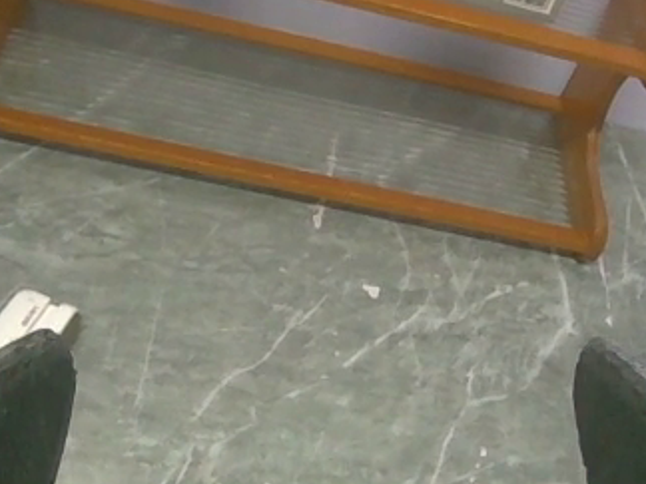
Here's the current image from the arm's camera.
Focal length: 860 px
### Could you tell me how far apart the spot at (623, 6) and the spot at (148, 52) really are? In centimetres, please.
38.0 centimetres

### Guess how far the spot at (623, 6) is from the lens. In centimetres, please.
64.9 centimetres

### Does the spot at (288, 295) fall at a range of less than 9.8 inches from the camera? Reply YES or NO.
NO

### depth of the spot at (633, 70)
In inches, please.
22.5 inches

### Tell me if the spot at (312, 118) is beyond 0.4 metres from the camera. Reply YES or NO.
YES

